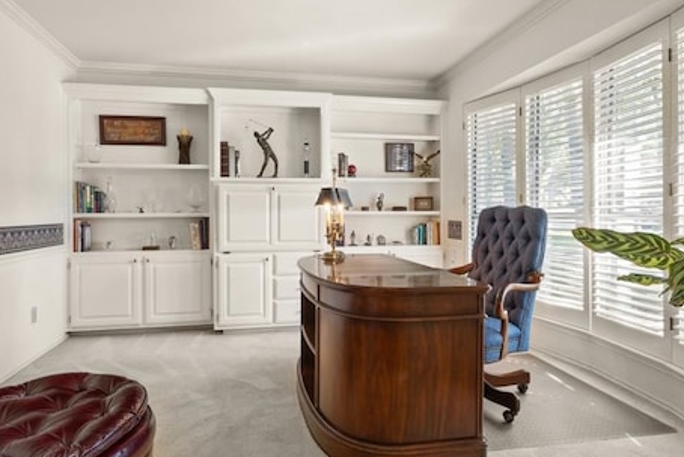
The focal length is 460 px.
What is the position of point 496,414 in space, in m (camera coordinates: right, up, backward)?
(0.89, -1.08, -2.71)

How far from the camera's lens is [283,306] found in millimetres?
4405

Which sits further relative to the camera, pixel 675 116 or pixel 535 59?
pixel 535 59

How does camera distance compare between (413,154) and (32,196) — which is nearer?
(32,196)

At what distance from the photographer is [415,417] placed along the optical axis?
2.05m

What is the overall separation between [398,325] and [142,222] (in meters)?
3.37

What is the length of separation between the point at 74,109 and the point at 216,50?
147cm

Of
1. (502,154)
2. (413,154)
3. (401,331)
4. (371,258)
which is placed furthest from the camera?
(413,154)

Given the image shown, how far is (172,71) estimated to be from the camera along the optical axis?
4.44 meters

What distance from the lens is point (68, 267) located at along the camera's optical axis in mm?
4065

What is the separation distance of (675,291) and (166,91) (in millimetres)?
4143

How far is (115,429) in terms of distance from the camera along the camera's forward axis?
168 cm

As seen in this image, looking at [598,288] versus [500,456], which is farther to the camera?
[598,288]

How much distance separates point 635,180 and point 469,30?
1.75 m

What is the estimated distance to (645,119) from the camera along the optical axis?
2.88 m

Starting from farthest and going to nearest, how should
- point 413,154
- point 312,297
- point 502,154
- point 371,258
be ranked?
point 413,154 → point 502,154 → point 371,258 → point 312,297

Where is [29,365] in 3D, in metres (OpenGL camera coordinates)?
(-2.37, -1.04, -3.35)

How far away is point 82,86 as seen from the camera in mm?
4049

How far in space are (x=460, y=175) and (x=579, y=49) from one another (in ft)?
5.74

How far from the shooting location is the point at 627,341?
3036 mm

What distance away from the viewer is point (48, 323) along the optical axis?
3720mm

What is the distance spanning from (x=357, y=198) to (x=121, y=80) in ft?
8.83

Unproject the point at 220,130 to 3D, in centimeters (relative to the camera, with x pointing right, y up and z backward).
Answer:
(-122, 98, -449)
